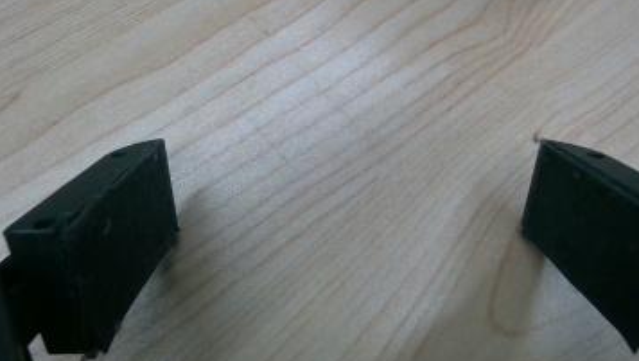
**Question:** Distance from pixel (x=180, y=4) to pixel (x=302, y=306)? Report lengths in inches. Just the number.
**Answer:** 4

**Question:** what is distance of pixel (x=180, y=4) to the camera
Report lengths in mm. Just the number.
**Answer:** 124

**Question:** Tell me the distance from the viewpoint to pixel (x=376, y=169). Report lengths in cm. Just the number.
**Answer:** 10

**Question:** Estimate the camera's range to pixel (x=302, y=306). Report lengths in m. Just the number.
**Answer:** 0.09

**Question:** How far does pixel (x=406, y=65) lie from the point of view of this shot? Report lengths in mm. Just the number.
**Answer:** 116

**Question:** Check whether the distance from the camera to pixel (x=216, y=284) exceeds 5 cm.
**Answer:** Yes.

